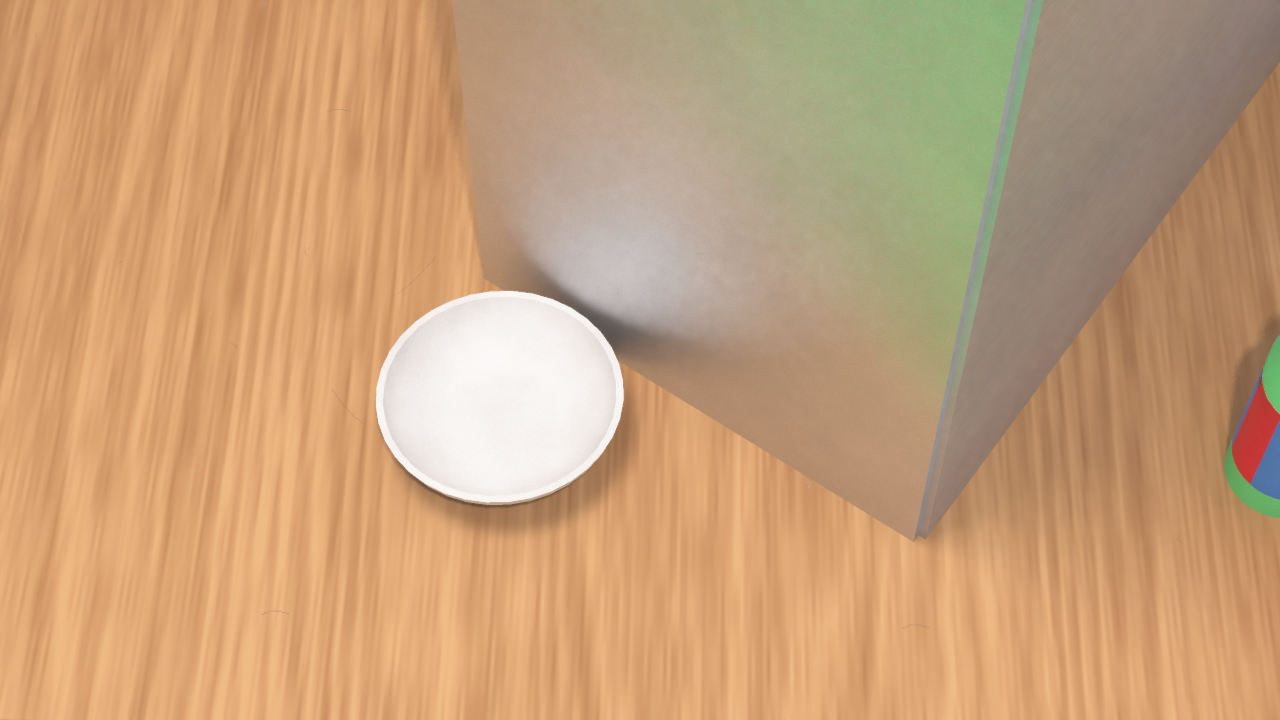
the bowl at column 499, row 397 further than 70 inches from cam
Answer yes or no.
Answer: no
The bowl at column 499, row 397 is how far from point column 451, row 106?
Answer: 6.5 inches
i need the depth for point column 1032, row 449
Answer: 37.6 inches
Tell me if point column 746, row 198 is nearer to the camera than 25 inches. Answer yes or no.
Answer: no
Let me know the depth of point column 649, row 317.
Answer: 36.8 inches
So which is further, point column 451, row 106 or point column 827, row 290?
Answer: point column 451, row 106
